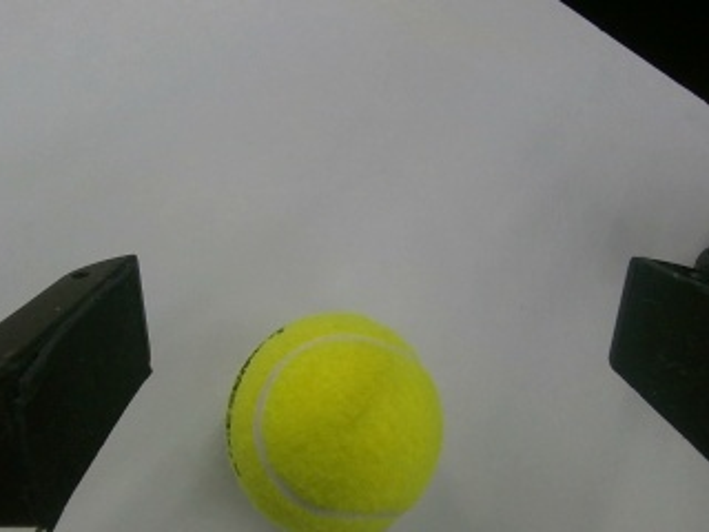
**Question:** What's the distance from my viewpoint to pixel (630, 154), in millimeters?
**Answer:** About 320 millimetres.

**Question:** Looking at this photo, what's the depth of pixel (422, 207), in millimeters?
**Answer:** About 248 millimetres.

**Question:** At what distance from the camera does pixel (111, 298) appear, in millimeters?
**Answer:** About 80 millimetres.

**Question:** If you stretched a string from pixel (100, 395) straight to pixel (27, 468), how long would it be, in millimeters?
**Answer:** About 18 millimetres.

